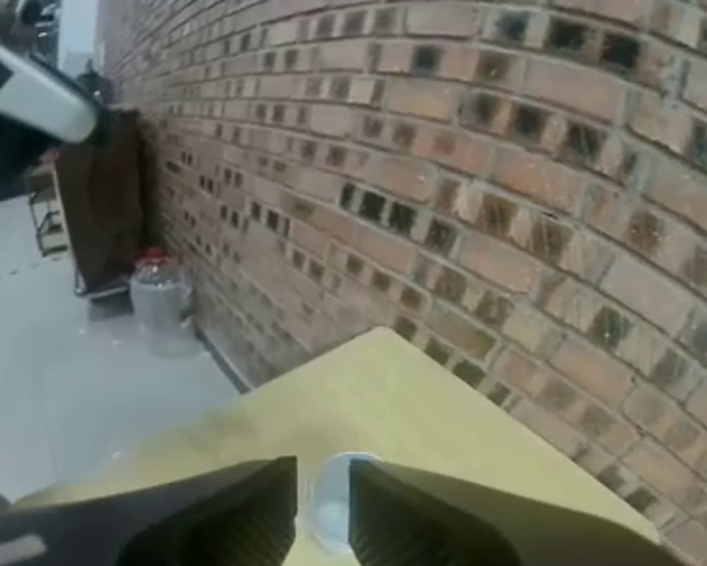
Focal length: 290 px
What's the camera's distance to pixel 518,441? 15 in
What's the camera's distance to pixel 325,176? 22 in
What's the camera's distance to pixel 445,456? 13 in
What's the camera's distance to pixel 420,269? 19 in
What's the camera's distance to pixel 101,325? 49 in
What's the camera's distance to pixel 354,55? 17 in
